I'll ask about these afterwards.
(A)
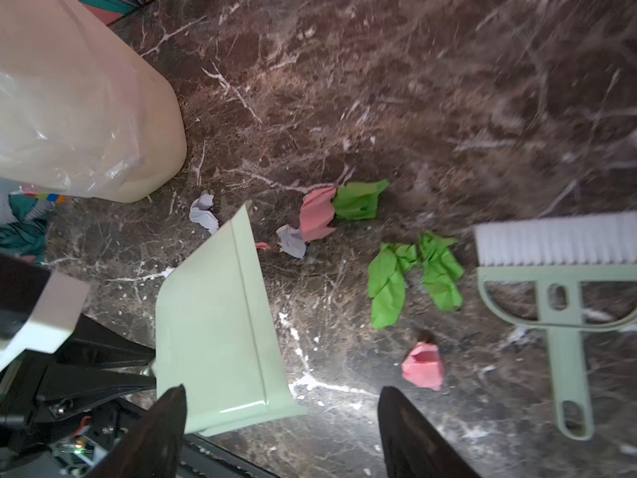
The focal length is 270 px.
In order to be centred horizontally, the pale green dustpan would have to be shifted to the right.
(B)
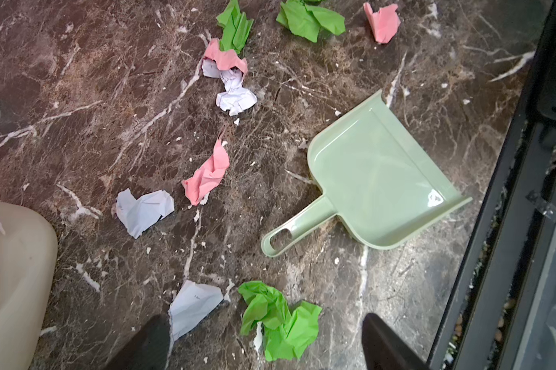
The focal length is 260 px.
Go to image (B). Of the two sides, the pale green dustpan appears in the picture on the right.
